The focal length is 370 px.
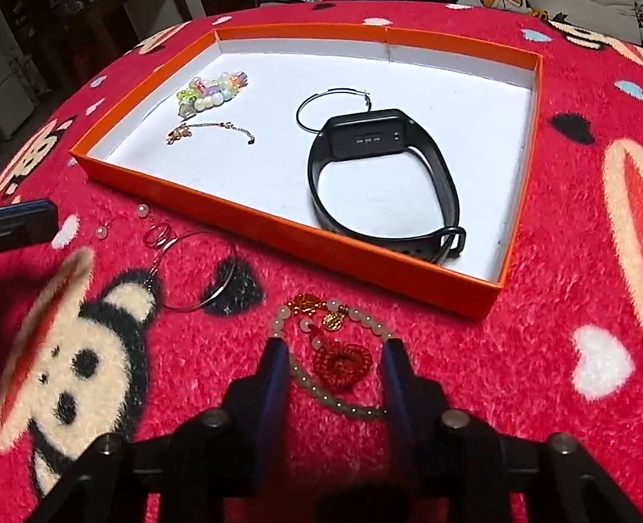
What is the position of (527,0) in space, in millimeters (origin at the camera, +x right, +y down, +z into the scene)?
(840, -1084, 1033)

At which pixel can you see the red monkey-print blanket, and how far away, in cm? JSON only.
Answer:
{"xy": [634, 405], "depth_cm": 9.4}

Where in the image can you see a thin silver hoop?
(332, 108)

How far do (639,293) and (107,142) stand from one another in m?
0.365

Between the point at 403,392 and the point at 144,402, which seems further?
the point at 144,402

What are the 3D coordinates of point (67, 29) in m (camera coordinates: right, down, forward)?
(-1.584, -1.406, 1.474)

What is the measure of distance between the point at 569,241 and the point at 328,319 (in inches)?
4.62

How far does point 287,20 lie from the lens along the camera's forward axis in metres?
0.364

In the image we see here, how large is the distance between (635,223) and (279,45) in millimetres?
305

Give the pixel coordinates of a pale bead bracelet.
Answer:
(332, 340)

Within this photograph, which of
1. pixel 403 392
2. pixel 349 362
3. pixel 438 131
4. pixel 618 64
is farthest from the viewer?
pixel 618 64

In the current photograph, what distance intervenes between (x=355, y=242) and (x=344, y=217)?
0.047m

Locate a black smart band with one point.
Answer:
[385,179]

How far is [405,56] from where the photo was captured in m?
0.237

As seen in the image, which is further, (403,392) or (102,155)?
(102,155)

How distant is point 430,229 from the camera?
0.517 ft

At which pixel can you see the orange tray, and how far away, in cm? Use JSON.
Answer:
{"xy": [290, 227], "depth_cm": 13.8}

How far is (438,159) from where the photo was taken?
156 millimetres

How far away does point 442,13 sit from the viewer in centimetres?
30.7

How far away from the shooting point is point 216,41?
305 millimetres

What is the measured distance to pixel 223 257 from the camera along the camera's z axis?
0.174 m

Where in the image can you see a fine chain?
[204, 125]

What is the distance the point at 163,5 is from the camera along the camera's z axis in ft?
6.565
